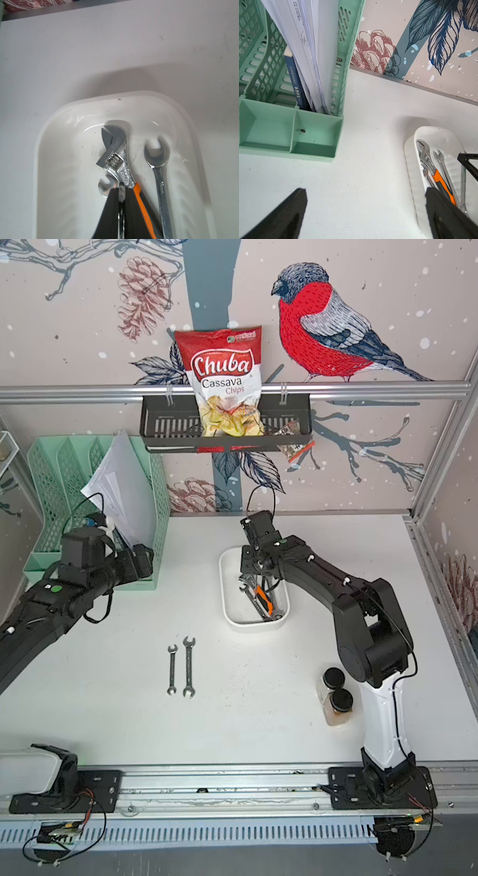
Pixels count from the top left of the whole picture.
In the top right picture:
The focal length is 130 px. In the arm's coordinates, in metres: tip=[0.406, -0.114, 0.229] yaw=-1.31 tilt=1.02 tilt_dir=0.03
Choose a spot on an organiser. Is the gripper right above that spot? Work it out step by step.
Organiser: at (260, 134)
Spot straight below the gripper: (329, 196)
Error right in the image ≈ -0.145 m
Error up in the image ≈ 0.097 m
Image right, in the arm's axes = (cos(yaw), sin(yaw)) = (cos(-1.31), sin(-1.31)) = (0.258, -0.966)
Image up, in the arm's axes = (-sin(yaw), cos(yaw)) = (0.966, 0.258)
Move = error right · image right + error up · image up = -0.145 · (0.258, -0.966) + 0.097 · (0.966, 0.258) = (0.056, 0.165) m
New position = tip + move = (0.406, -0.114) + (0.056, 0.165) = (0.462, 0.051) m
Distance to move = √(0.056² + 0.165²) = 0.174 m
Lined up (within 0.02 m)? 0.174 ≥ 0.02, so no
